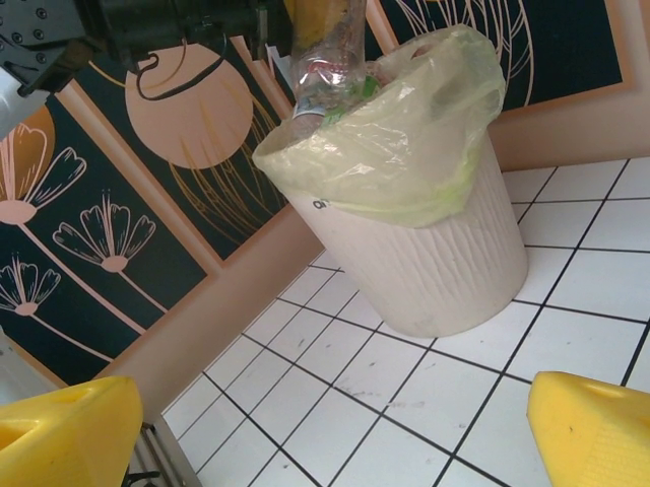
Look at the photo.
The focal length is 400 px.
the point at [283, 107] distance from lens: 91 centimeters
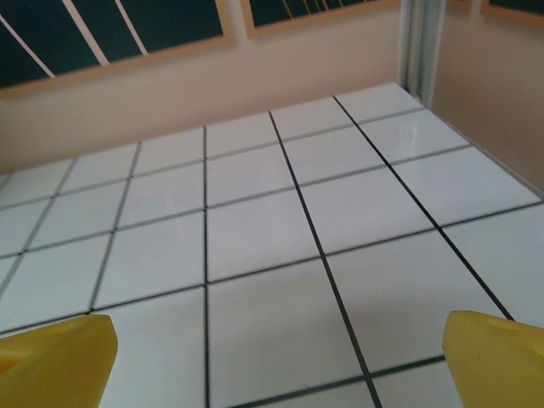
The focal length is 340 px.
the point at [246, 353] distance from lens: 23 centimeters
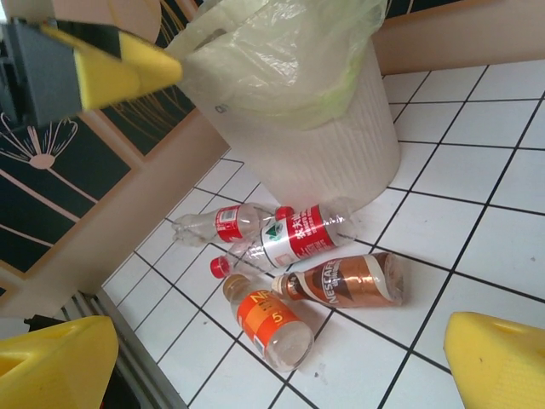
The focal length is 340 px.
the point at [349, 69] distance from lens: 35 centimeters
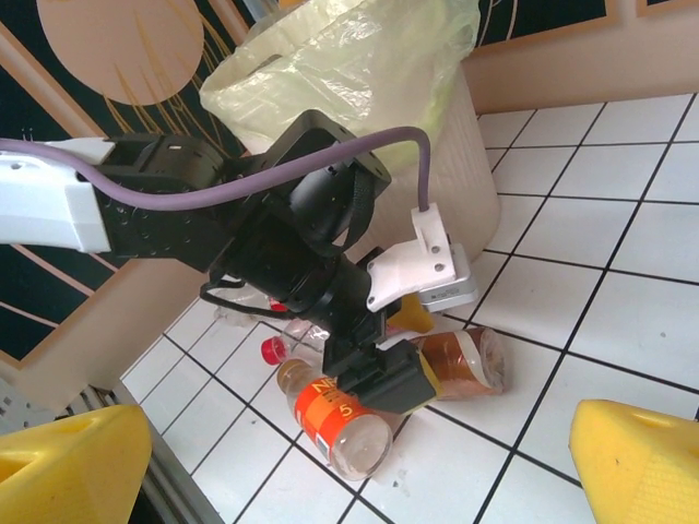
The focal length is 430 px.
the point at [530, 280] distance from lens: 45 centimeters
